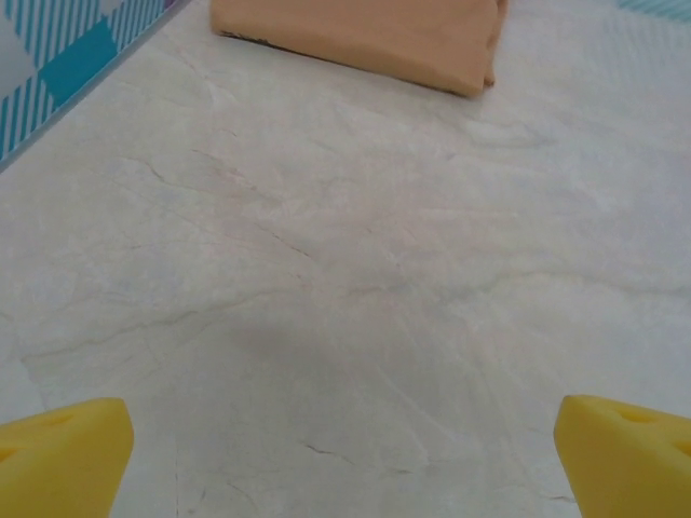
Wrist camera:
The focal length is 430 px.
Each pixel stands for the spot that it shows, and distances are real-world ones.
How far does point (x=35, y=73) sit from point (x=644, y=21)? Reply in plain English.
The distance from point (x=644, y=21) to point (x=35, y=73) is 0.548 m.
How far does point (x=432, y=282) sit from point (x=70, y=204)? Reply in plain English.
The distance from point (x=70, y=204) to point (x=432, y=282) is 0.214 m.
How far does point (x=390, y=28) sit from point (x=531, y=448)? Reply in plain English.
The distance from point (x=531, y=448) to point (x=390, y=28) is 0.303 m.
what is distance of point (x=625, y=65) to the camera
Reply in plain English.
Point (x=625, y=65) appears at a camera distance of 0.369 m.
